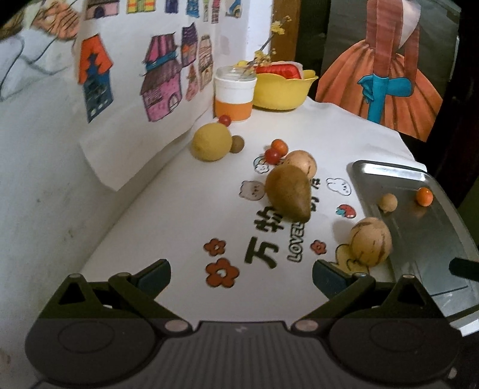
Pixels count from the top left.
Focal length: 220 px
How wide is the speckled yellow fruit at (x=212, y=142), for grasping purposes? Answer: 0.059 metres.
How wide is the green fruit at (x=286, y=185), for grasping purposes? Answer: 0.049 metres.
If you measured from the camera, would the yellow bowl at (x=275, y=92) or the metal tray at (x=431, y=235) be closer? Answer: The metal tray.
